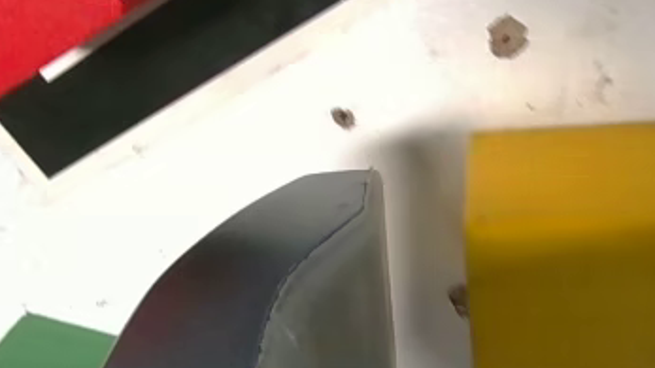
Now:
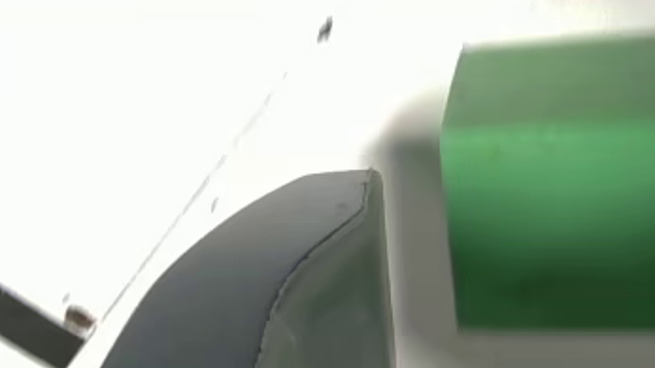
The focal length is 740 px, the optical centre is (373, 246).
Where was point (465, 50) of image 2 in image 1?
[28, 314]
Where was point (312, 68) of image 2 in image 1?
out of view
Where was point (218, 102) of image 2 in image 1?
out of view
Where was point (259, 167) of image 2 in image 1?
out of view
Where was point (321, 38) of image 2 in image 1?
out of view
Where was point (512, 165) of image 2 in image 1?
out of view
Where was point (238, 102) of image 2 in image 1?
out of view
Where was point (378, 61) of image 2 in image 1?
out of view
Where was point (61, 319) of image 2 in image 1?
out of view
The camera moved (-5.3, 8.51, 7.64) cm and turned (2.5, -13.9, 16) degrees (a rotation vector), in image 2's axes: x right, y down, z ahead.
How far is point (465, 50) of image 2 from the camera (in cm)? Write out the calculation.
Same point in image 1: (28, 314)
Lens distortion: small
With the camera's turn undone = (28, 314) rotated by (-2.5, 13.9, -16) degrees = (258, 403)
Parallax in y = 403 - 50 = 353 px
Pixels from centre = 403 - 246 = 157 px
Depth = (focal length · move down - pixels from centre · move ahead) / parallax = (740 · 8.51 - 157 · 7.64) / 353 = (6297.4 - 1199.48) / 353 = 5097.92 / 353 = 14.4 cm
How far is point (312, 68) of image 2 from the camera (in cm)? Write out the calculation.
Same point in image 1: out of view, so can't triangulate
Depth ≈ 15.1 cm
